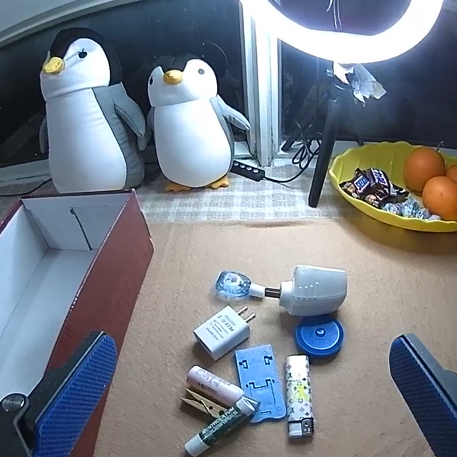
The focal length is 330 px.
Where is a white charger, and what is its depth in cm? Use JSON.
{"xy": [224, 329], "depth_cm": 31.3}
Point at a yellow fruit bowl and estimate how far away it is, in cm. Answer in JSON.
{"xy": [388, 156], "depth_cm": 52.0}
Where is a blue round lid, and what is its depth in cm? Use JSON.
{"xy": [318, 336], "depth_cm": 31.4}
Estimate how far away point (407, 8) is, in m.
0.249
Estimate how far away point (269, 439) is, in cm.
25.1
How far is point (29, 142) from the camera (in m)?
0.592
